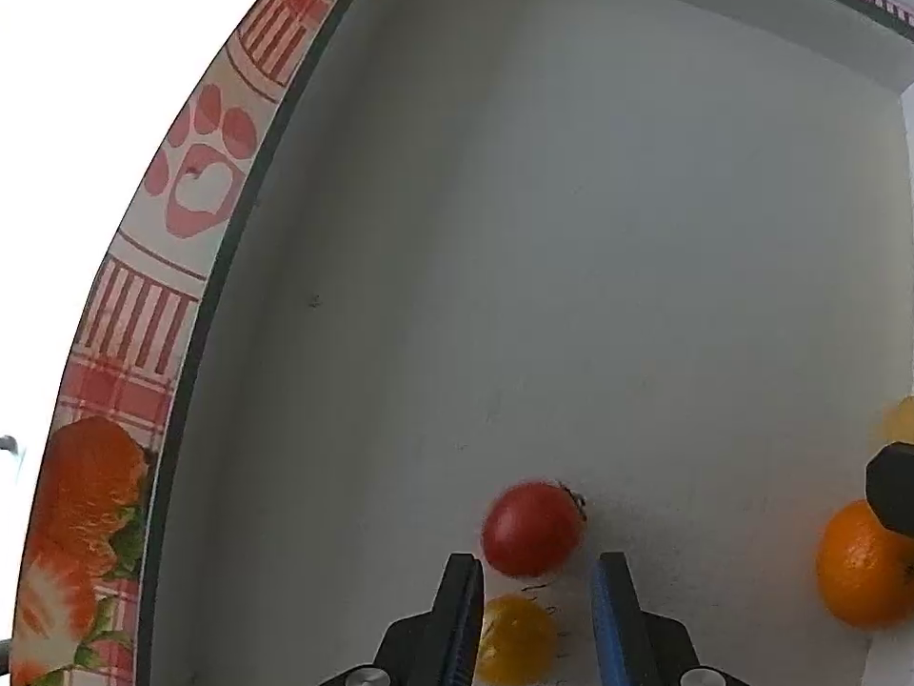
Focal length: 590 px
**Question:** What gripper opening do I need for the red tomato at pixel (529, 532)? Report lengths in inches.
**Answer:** To grasp the red tomato at pixel (529, 532), the gripper must open about 1.0 inches.

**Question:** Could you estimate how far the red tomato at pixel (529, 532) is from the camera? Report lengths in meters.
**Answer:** The camera is separated from the red tomato at pixel (529, 532) by 0.136 meters.

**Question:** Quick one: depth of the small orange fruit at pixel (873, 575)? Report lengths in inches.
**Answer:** The z-distance from the camera to the small orange fruit at pixel (873, 575) is 5.3 inches.

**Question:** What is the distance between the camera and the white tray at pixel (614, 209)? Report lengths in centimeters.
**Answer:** Relative to the camera, the white tray at pixel (614, 209) sits at a depth of 17.0 centimeters.

